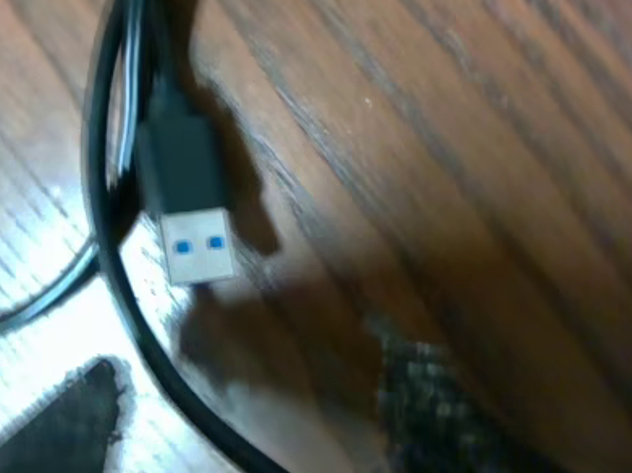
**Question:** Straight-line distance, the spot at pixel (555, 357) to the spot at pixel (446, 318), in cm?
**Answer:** 1.9

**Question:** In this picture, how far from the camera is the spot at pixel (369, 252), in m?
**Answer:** 0.099

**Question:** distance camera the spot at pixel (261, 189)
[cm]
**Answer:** 10.0

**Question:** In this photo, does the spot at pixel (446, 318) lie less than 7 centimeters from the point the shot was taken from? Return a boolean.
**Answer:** false

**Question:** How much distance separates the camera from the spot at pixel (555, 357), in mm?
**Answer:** 98

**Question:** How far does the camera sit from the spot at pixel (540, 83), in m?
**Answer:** 0.091

